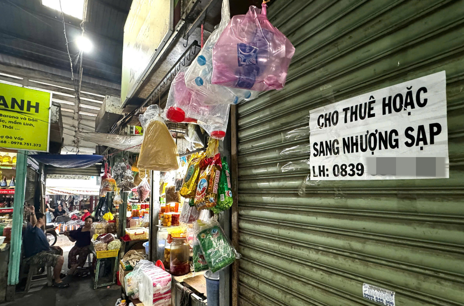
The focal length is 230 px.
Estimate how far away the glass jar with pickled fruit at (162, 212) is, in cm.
508.2
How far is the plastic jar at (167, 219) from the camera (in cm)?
475.8
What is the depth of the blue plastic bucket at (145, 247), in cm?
524.8
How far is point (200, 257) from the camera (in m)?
2.146
